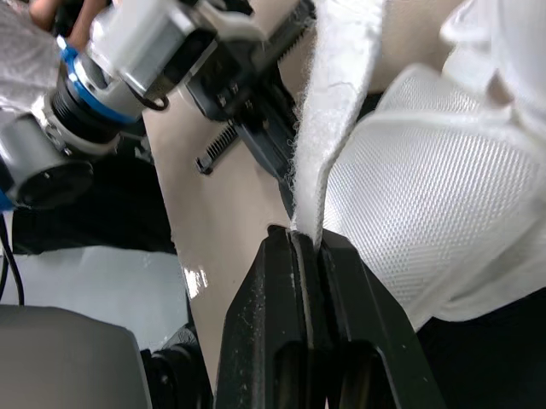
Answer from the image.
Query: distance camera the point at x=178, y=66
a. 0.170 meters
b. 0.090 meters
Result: a.
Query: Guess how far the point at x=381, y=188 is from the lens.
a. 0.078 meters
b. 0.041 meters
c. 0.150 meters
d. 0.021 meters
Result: c.
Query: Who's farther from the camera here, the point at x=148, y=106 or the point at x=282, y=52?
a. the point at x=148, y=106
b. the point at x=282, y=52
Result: a.
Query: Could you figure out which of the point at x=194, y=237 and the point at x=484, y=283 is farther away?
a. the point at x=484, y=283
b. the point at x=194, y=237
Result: b.
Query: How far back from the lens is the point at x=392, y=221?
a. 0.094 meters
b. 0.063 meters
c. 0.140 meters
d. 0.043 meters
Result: c.
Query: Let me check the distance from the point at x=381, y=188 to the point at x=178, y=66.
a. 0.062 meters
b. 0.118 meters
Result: b.
